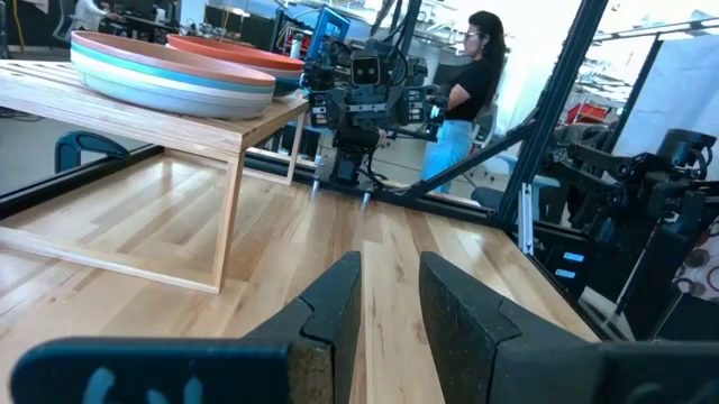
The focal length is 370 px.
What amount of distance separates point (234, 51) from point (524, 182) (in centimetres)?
61.8

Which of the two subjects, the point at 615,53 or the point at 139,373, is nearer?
the point at 139,373

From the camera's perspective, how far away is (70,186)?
490mm

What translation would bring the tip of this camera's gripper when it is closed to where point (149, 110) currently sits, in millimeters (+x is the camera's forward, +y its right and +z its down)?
(200, -192, -100)

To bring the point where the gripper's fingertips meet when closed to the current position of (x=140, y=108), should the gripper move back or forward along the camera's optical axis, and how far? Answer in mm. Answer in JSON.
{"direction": "forward", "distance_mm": 200}

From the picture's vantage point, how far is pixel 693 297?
6.088 feet

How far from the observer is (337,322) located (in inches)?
2.51

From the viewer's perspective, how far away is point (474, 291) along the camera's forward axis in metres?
0.079

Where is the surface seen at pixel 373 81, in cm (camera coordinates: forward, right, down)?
(58.1, 1.8, -19.8)

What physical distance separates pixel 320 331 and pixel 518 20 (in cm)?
446.6

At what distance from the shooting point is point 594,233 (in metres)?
0.849

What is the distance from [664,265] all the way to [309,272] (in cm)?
241.0

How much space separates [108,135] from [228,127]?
16.26 inches

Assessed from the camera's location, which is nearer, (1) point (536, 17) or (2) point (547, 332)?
(2) point (547, 332)

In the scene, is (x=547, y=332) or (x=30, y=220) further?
(x=30, y=220)

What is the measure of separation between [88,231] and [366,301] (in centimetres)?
33.1

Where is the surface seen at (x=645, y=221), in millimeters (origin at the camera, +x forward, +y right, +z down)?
(747, 588, 34)

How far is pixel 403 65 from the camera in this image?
61.3 cm

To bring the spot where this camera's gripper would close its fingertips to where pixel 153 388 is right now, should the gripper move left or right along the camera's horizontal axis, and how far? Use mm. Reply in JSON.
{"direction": "left", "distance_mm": 31}

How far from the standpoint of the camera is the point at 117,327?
0.301 meters

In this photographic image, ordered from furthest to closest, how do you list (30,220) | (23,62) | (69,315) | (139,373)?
(30,220)
(23,62)
(69,315)
(139,373)

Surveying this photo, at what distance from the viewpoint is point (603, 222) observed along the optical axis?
2.718 ft

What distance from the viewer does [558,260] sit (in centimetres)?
82.4

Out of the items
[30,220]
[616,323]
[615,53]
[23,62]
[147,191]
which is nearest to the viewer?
[23,62]

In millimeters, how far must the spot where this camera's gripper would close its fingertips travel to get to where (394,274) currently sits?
402

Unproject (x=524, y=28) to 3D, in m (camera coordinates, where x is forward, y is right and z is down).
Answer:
(3.754, 1.687, -1.842)

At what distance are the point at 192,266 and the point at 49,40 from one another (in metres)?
5.190
